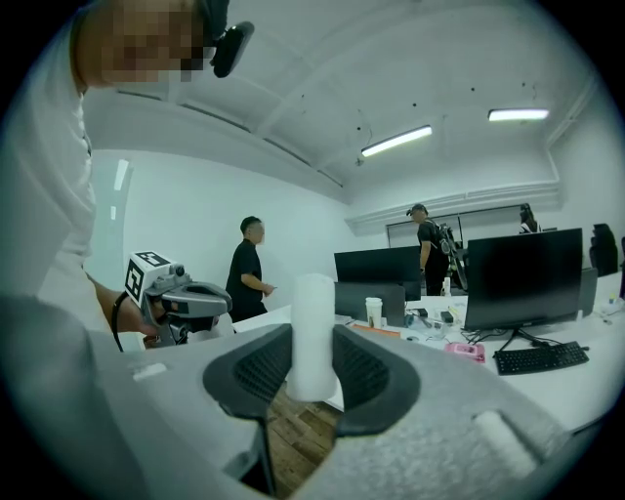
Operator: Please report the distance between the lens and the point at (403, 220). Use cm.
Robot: 346 cm
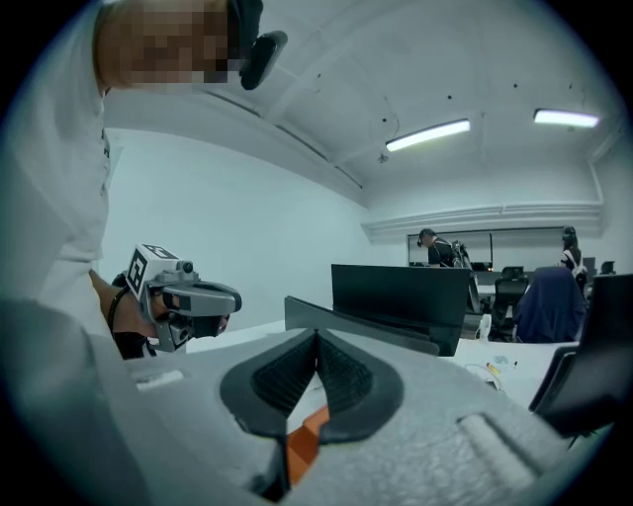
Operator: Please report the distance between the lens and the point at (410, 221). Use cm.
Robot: 280 cm
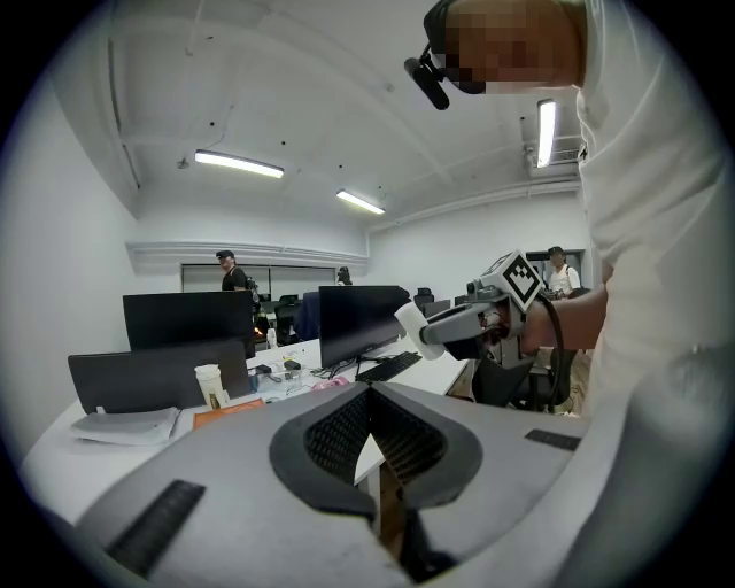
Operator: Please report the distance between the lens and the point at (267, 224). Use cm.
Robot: 318 cm
